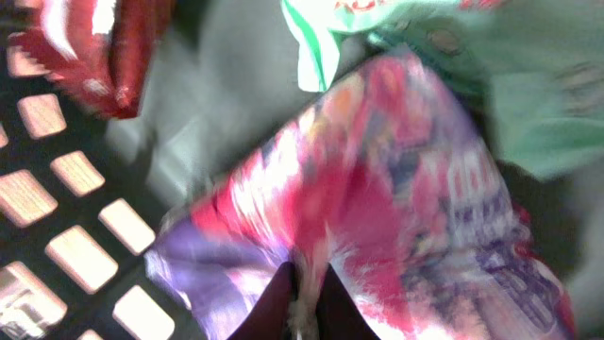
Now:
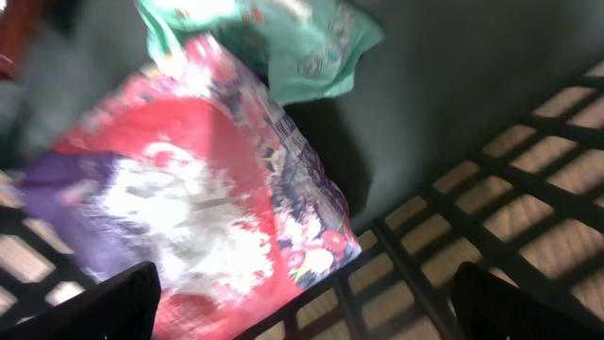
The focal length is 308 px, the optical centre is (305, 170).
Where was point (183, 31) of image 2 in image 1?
[346, 35]
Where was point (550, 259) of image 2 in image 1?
out of view
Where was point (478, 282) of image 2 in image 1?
on the gripper
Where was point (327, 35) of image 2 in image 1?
out of view
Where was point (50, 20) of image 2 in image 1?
[176, 30]
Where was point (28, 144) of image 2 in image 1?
[156, 172]
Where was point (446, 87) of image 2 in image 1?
out of view
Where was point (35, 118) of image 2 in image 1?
[161, 145]
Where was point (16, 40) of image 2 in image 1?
[137, 66]
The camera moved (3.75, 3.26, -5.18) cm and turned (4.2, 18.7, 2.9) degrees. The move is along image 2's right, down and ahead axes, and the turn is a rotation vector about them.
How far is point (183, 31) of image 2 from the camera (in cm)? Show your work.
In image 1: (346, 35)
Lens distortion: small
Without the rotation = (346, 35) rotated by (-4.2, -18.7, -2.9) degrees = (238, 60)
Shift in x = 238 - 183 = 55 px
Pixels from centre = 238 - 305 = -67 px
Depth = (focal length · move right - pixels from centre · move ahead) / shift = (308 · 3.75 - (-67) · (-5.18)) / 55 = (1155 - 347.06) / 55 = 807.94 / 55 = 14.7 cm
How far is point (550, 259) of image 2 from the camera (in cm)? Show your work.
In image 1: out of view, so can't triangulate
Estimated depth ≈ 12.0 cm
